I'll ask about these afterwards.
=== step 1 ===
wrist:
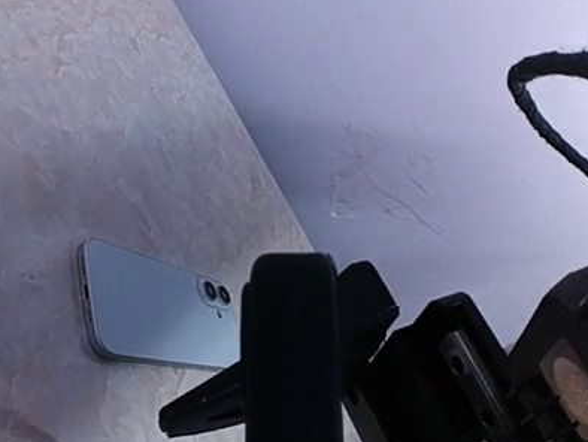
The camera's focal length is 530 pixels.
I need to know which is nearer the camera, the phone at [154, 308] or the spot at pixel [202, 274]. the phone at [154, 308]
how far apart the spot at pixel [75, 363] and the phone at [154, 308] roughly 7.7 cm
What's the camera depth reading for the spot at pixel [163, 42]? roughly 53.3 cm
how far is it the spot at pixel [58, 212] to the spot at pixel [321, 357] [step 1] roughly 25.1 cm
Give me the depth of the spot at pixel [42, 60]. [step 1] roughly 32.2 cm
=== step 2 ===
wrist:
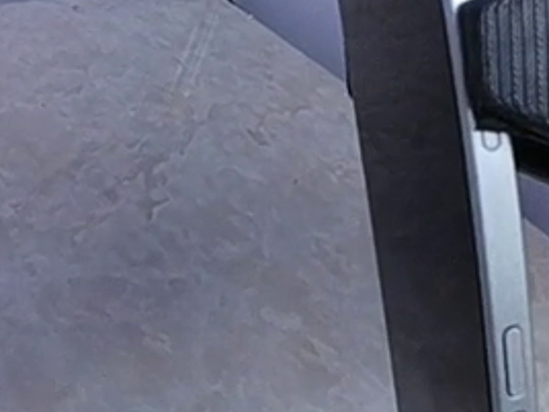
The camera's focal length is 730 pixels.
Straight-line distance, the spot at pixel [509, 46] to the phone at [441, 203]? roughly 3.0 cm
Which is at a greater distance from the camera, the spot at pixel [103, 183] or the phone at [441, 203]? the spot at pixel [103, 183]
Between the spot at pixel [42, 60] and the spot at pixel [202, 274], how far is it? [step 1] roughly 19.6 cm
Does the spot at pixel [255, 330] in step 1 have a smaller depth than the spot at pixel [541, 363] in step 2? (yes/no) yes
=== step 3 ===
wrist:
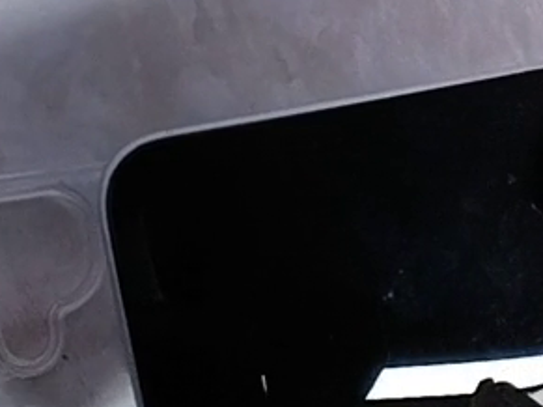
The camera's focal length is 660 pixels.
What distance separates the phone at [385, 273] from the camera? roughly 12.0 cm
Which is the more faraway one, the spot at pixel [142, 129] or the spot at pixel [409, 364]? the spot at pixel [142, 129]
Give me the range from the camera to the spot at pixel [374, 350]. roughly 12.1 cm
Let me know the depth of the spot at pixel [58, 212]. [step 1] roughly 27.8 cm
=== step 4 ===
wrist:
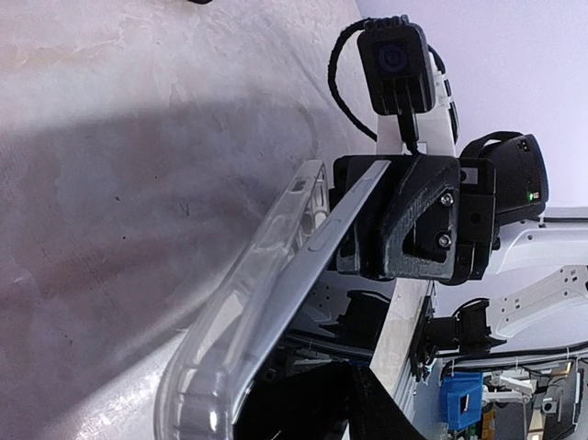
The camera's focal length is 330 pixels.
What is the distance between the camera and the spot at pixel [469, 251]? roughly 16.1 cm
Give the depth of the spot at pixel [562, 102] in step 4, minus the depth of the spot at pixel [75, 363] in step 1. 23.6 cm
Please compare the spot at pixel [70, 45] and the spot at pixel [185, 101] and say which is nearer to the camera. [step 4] the spot at pixel [70, 45]
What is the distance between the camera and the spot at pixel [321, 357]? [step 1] roughly 6.9 cm
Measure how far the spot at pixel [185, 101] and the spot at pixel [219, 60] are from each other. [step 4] roughly 4.6 cm
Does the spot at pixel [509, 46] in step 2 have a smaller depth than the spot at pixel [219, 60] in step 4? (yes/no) yes
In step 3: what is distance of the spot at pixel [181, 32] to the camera roughly 16.7 cm
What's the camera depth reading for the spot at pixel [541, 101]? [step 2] roughly 9.2 cm
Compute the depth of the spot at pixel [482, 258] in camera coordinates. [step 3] roughly 12.6 cm
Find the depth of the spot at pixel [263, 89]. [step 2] roughly 62.5 cm
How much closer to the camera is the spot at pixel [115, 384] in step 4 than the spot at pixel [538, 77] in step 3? 2.9 cm
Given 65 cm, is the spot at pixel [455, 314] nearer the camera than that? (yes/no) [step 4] yes
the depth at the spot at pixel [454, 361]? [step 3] roughly 12.7 cm
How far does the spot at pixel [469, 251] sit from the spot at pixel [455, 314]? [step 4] roughly 42.8 cm
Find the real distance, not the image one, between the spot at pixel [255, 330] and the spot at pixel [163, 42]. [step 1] roughly 52.4 cm
